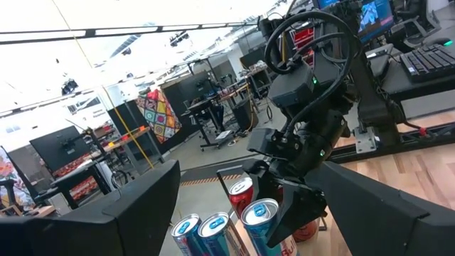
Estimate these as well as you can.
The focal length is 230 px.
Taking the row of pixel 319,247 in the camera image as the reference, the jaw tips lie above it.
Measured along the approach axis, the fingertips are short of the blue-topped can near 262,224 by 13.1 cm.
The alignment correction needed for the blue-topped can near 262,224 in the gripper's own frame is 3.0 cm to the right and 15.1 cm down.
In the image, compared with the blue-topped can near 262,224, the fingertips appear higher.
